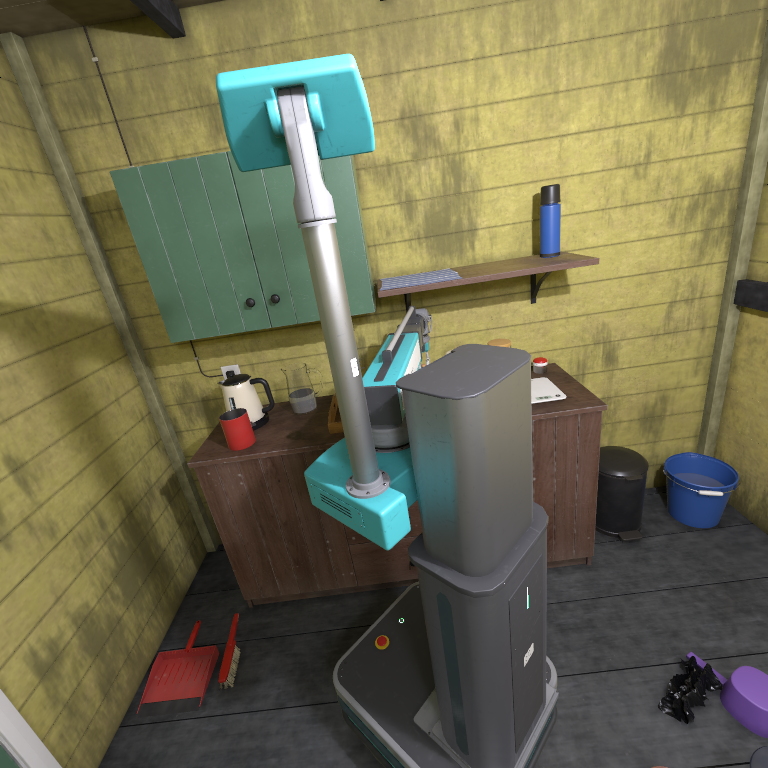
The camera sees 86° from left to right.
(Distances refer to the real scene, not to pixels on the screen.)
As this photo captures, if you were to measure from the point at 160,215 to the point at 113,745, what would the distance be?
187.1cm

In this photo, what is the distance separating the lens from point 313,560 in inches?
69.79

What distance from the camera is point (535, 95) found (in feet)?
5.065

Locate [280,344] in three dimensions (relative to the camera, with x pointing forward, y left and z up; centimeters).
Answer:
(189.1, 48.0, 18.3)

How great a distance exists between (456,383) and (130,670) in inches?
71.82

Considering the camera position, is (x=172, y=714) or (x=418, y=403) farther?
(x=172, y=714)

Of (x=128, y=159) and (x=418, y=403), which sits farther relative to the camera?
(x=128, y=159)

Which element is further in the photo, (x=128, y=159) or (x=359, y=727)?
(x=128, y=159)

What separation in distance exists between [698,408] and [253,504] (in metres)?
2.185

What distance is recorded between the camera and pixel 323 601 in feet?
6.141

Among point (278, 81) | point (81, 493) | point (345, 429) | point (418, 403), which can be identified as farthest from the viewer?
point (81, 493)

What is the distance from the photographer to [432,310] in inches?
72.63

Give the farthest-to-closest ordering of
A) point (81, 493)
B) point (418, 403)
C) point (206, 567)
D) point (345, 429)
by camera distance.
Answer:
point (206, 567) → point (81, 493) → point (345, 429) → point (418, 403)

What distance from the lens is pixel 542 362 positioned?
1829 millimetres

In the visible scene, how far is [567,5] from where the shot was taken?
144.5cm

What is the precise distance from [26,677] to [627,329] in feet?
8.346

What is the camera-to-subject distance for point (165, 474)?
6.571 ft

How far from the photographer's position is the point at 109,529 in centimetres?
159.2

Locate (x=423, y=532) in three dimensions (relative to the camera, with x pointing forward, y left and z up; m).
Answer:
(0.837, -0.081, -0.305)

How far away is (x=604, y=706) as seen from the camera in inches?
52.60

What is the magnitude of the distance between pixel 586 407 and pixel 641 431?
841mm

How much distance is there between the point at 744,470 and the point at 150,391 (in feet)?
9.265

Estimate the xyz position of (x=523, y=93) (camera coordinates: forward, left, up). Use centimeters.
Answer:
(154.1, -52.7, 109.8)
